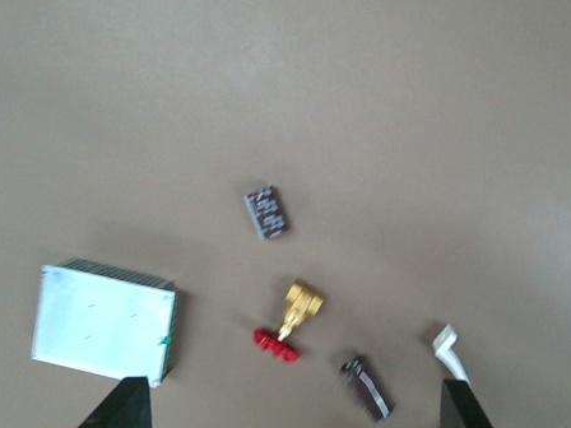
Check: the spot at (64, 352) nearer than 30 cm to camera?
(a) Yes
(b) No
Answer:
(b) No
Work out how far the spot at (528, 265) is from the camera's viewpoint.
(a) 47.1 cm
(b) 24.5 cm
Answer:
(a) 47.1 cm
From the viewpoint of this shot, is the spot at (478, 175) under 99 cm away?
(a) No
(b) Yes
Answer:
(b) Yes
i need the depth for the spot at (394, 298)
(a) 49.2 cm
(b) 24.8 cm
Answer:
(a) 49.2 cm
